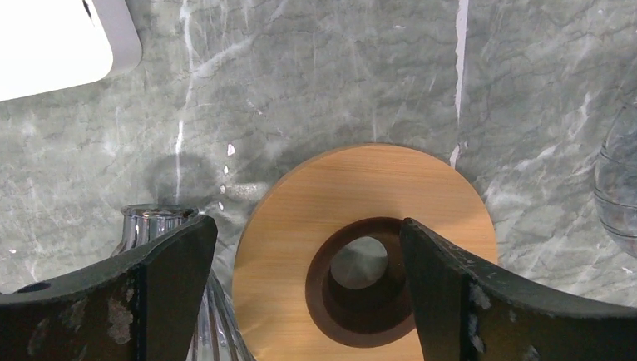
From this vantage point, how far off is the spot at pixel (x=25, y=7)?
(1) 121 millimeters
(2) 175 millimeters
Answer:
1
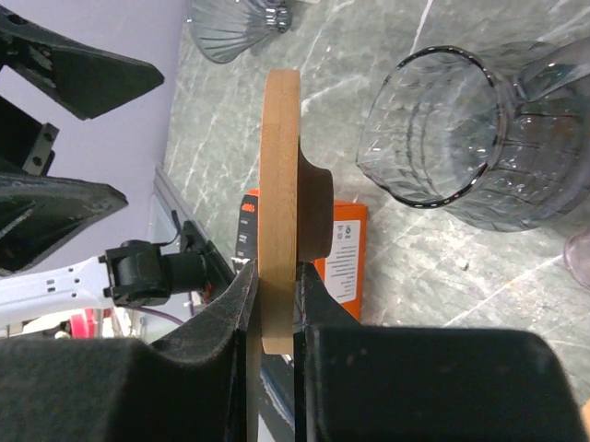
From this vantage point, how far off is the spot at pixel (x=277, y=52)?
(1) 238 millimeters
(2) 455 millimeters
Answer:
2
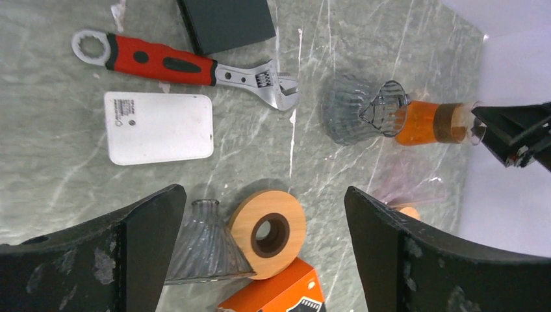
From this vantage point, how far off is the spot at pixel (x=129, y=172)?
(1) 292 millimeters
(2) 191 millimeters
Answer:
1
